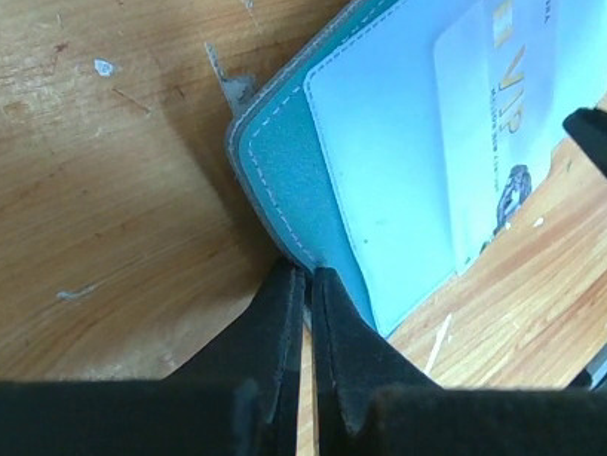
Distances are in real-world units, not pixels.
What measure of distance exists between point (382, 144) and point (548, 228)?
147 millimetres

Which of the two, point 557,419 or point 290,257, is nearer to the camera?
point 557,419

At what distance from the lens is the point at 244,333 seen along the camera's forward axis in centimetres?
9.9

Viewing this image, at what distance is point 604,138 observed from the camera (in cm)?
13.9

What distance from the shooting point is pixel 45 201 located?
10.4cm

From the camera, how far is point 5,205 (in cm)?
10.0

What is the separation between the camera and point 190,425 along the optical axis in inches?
1.32

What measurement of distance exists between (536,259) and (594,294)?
0.10m

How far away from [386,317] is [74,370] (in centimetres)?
8.3

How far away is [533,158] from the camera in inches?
7.84

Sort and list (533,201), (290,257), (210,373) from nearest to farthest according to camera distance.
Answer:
(210,373) < (290,257) < (533,201)

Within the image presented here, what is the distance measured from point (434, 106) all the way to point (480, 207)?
4.7 centimetres

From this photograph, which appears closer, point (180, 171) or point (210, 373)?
point (210, 373)

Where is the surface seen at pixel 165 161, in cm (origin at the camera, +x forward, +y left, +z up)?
(11.7, 2.5, 1.2)

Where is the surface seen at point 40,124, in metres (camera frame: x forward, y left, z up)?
(0.098, 0.041, 0.016)

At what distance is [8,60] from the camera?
9.1cm

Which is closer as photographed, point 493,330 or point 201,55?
point 201,55

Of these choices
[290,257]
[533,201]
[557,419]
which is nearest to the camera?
[557,419]

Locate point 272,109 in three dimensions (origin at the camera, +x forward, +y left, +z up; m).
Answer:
(0.115, 0.006, 0.022)

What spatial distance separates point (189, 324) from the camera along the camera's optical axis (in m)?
0.14

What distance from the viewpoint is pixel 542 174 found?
21.0 centimetres

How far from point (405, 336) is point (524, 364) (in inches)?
4.66
